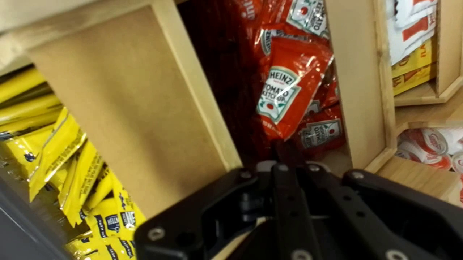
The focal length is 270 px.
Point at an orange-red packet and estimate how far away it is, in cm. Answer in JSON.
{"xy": [301, 59], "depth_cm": 13.7}
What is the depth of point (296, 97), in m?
0.14
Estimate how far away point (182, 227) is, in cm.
8.9
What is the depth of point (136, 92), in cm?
9.6
